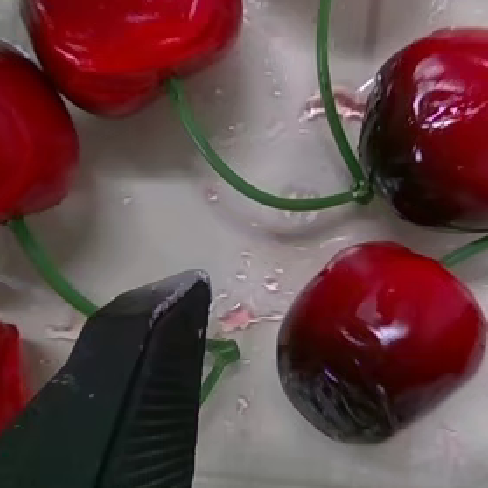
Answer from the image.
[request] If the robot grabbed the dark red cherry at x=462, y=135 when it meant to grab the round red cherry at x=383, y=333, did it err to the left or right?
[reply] right
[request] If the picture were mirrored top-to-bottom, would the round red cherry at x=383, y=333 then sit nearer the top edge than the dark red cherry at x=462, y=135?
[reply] yes
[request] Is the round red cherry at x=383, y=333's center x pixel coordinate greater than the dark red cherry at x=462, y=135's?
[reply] no
